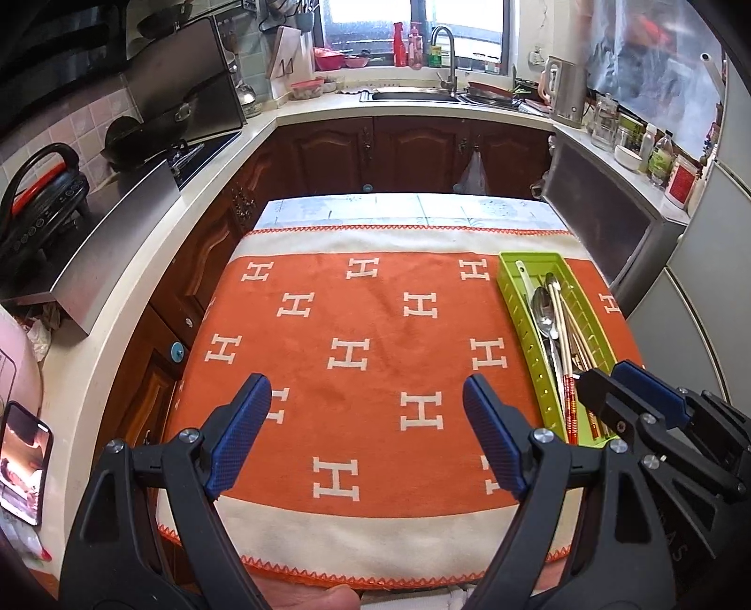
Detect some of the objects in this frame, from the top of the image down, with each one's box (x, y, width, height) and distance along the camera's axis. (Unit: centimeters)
- glass jar: [471, 53, 16, 19]; 109.5 cm
- glass jar: [484, 55, 16, 20]; 108.7 cm
- metal sink: [360, 87, 102, 16]; 104.4 cm
- orange tablecloth: [168, 228, 471, 360]; 25.5 cm
- green plastic basket: [497, 252, 119, 195]; 35.7 cm
- wooden chopstick: [547, 285, 31, 159]; 26.0 cm
- metal spoon: [532, 286, 33, 122]; 34.5 cm

